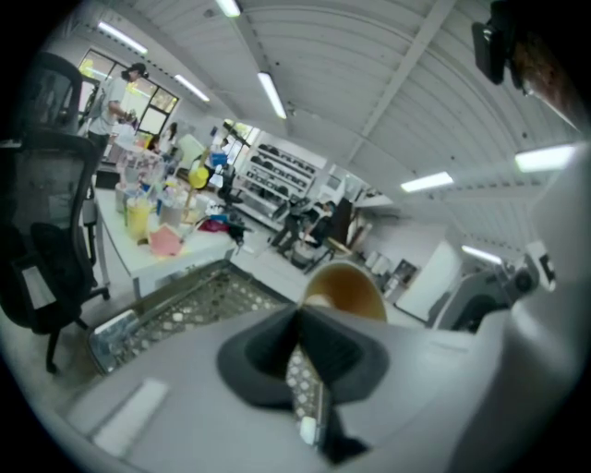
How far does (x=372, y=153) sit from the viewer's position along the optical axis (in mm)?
2340

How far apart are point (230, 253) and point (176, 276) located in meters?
0.315

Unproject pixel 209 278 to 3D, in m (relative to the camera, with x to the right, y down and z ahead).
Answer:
(-0.338, 0.163, 0.472)

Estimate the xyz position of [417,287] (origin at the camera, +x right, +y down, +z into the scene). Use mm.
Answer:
(2985, 1273, 2667)

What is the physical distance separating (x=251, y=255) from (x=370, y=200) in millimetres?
4595

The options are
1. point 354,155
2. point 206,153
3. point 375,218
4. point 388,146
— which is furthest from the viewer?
point 375,218

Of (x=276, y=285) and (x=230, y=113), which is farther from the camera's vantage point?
(x=230, y=113)

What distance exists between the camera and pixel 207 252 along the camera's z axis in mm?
473

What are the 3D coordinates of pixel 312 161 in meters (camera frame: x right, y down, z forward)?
(0.441, -2.095, 3.580)

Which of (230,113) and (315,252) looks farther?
(230,113)

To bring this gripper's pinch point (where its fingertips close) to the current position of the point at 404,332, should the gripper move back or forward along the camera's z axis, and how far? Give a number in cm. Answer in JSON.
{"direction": "back", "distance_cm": 6.2}

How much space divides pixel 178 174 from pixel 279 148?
10.089 feet

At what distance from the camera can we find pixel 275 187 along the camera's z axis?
345.9cm

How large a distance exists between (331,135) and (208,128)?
408.3 centimetres

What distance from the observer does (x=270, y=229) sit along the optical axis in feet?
11.328

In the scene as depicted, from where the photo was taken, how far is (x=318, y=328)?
0.087 m

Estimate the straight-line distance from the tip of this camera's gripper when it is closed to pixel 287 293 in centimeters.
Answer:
165.1

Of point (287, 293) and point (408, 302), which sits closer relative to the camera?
point (287, 293)

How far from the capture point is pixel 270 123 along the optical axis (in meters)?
3.212

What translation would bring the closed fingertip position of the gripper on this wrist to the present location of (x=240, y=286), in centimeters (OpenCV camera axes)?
(-24.0, 15.6, 42.2)

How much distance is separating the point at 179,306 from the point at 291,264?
6.921 ft

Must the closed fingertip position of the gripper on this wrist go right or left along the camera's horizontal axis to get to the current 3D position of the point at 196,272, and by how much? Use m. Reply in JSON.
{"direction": "left", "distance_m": 0.389}

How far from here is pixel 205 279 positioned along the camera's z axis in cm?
45.9

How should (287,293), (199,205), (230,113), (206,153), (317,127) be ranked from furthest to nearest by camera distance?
(230,113)
(317,127)
(287,293)
(199,205)
(206,153)

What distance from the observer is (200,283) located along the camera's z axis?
0.431 meters

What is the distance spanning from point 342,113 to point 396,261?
156.23 inches

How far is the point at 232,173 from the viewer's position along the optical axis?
2.684 meters
